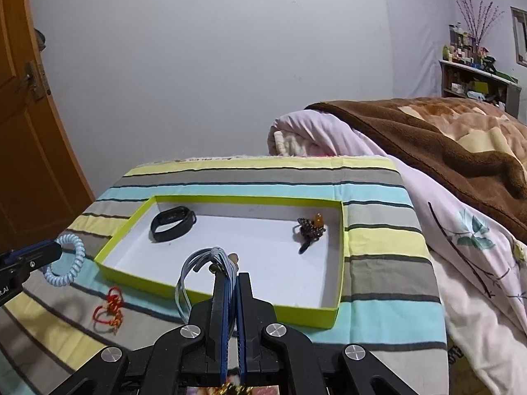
Prompt: If the robot picked up the black wristband, which horizontal direction would it need to carry it to reach the shallow green-rimmed box at (272, 262)?
Response: Right.

Prompt: Does the black wristband measure under 200 millimetres across? Answer yes or no.
Response: Yes.

Prompt: Would a person carrying the dark beaded hair clip over to the black wristband have to move it toward the right or the left side of the photo?
Response: Left.

